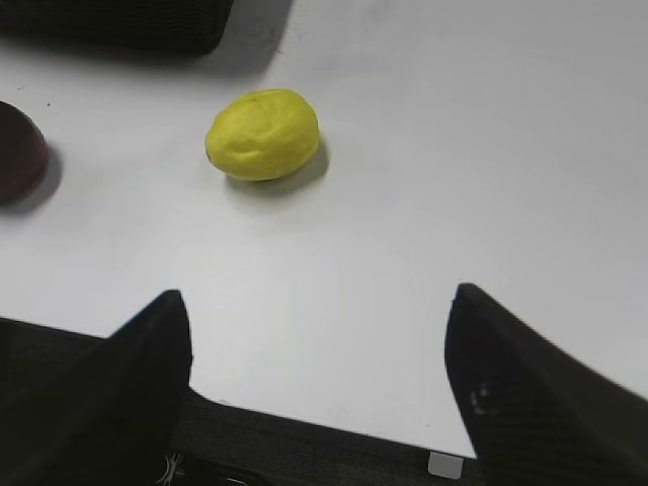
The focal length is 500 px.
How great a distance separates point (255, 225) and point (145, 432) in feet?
0.88

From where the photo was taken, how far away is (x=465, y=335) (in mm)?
107

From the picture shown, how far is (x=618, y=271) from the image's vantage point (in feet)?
1.10

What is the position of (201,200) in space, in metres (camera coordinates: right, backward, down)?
(-0.092, -0.368, -0.018)

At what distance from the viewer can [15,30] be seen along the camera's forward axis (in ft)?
1.42

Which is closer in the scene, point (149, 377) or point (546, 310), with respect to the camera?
point (149, 377)

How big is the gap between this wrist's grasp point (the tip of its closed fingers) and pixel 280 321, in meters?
0.21

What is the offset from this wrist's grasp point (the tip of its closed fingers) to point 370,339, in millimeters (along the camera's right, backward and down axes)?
(29, -198, 48)

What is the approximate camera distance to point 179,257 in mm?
349

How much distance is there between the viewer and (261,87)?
0.41m

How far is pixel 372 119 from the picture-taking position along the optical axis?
0.40 m

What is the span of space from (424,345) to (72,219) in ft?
0.87

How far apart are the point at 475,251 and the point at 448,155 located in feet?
0.26

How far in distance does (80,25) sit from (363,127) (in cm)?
24.6

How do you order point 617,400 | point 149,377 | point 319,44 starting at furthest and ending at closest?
point 319,44, point 149,377, point 617,400

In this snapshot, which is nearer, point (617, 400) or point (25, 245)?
point (617, 400)

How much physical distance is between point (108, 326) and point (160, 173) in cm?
11.9

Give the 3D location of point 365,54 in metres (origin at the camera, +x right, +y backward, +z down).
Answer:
(0.033, -0.427, -0.146)

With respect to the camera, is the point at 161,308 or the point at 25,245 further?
the point at 25,245

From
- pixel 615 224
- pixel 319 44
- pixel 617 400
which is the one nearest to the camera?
pixel 617 400

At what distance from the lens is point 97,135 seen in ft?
1.31

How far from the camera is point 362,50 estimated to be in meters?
0.43

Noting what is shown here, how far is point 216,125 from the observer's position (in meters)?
0.34

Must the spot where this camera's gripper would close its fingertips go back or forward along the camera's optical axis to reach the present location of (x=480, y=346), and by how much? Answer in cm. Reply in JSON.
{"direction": "back", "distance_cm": 2.2}

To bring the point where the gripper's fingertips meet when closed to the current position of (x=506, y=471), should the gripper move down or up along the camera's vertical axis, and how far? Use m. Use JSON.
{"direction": "down", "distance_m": 0.019}

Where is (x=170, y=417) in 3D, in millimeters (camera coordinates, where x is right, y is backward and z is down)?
(-33, -107, 41)
